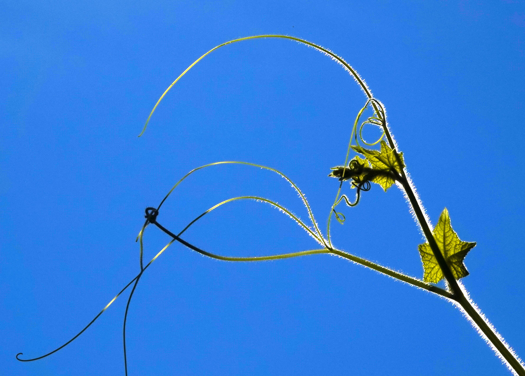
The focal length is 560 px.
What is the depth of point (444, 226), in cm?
30.4
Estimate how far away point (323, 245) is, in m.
0.332
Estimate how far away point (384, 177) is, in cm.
32.3
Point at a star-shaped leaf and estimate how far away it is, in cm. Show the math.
Pixel: (447, 250)
Edge pixels: (438, 281), (446, 208)
Apparent span = sqrt((446 - 438)^2 + (281 - 208)^2) = 73 px
Actual span: about 4.0 cm
Distance from the camera = focal length * actual span / apparent span = 560 * 4.0 / 73 = 30.7 cm
